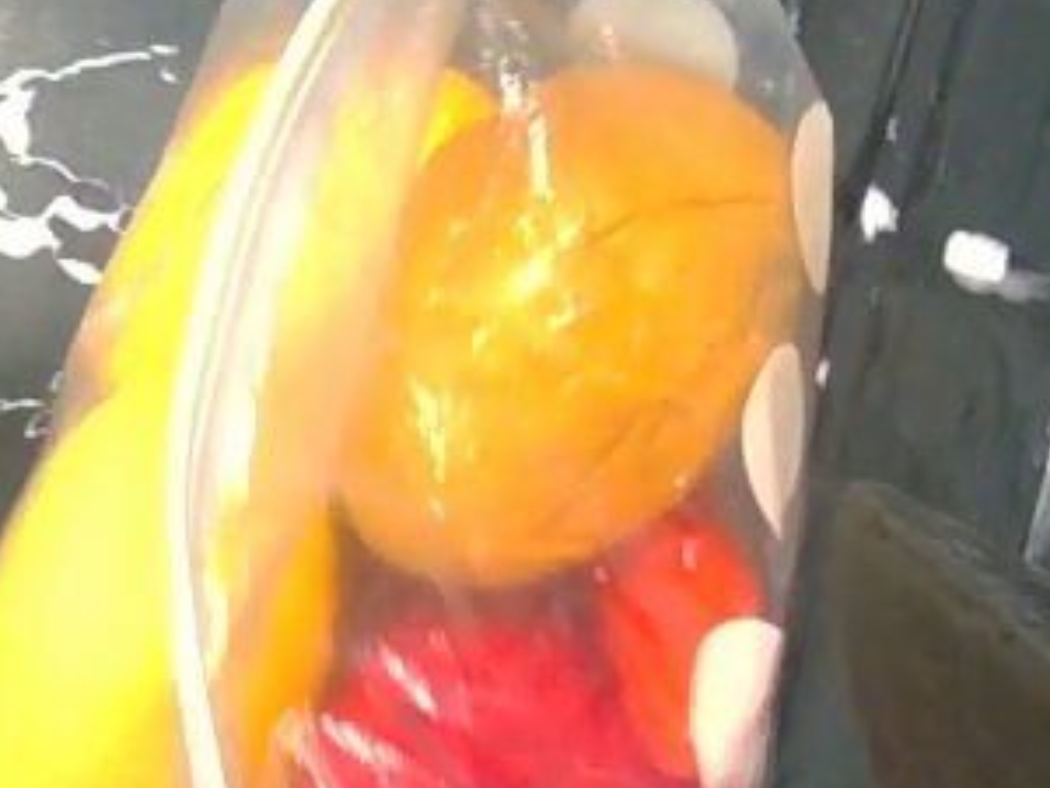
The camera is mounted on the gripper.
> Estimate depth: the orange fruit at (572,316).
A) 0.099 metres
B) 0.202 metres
B
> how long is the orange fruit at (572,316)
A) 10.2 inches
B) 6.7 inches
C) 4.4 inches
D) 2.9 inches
D
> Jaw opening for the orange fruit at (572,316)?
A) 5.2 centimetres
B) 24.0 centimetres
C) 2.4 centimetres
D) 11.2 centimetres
A
